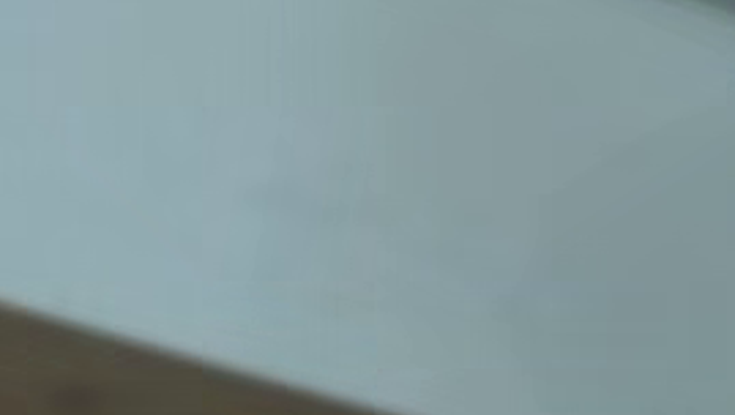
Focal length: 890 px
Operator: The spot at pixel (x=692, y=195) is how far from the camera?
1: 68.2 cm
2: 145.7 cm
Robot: 1
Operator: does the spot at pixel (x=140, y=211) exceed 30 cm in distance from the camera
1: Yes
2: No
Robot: 1
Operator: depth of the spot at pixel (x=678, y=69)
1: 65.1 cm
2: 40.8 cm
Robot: 1
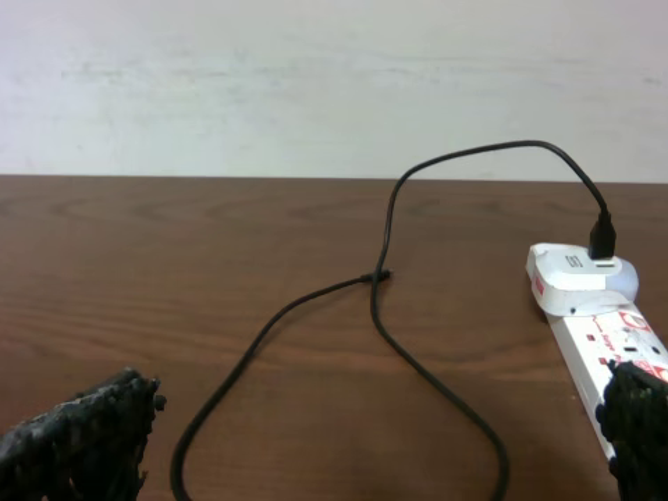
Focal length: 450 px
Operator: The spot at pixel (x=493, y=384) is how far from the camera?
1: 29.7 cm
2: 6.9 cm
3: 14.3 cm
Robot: 1
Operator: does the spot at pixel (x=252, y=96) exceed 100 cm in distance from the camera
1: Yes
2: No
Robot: 2
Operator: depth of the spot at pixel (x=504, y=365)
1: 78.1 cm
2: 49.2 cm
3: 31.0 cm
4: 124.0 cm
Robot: 3
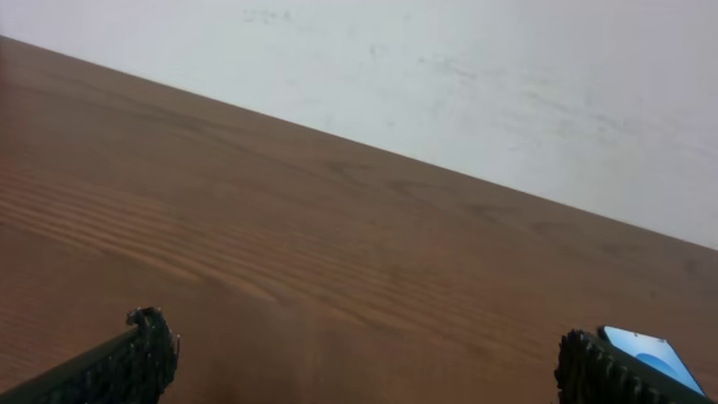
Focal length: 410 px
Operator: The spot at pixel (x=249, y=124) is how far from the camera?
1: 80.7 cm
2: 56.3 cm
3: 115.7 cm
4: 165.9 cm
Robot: 2
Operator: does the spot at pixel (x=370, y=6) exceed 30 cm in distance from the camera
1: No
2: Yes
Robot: 2
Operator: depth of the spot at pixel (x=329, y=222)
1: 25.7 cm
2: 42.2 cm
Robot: 2
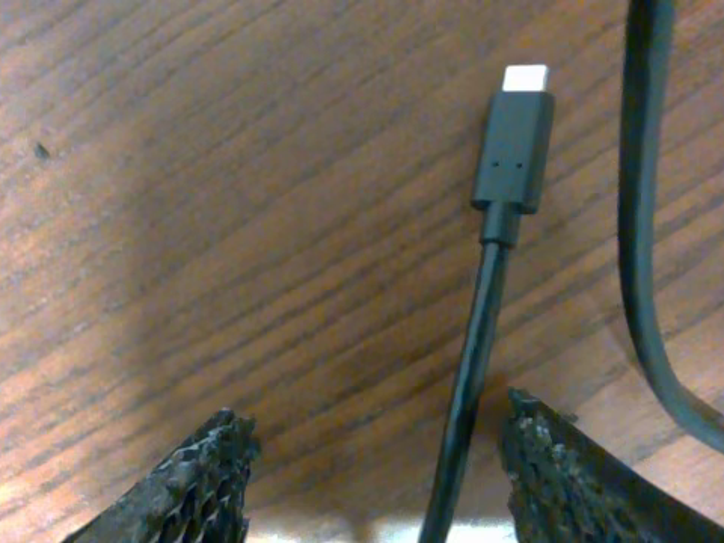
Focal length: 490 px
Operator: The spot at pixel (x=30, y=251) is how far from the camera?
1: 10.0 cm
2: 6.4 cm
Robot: 1
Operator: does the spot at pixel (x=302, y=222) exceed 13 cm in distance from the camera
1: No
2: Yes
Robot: 1
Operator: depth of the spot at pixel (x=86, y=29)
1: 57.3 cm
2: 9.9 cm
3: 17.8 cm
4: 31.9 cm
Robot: 2
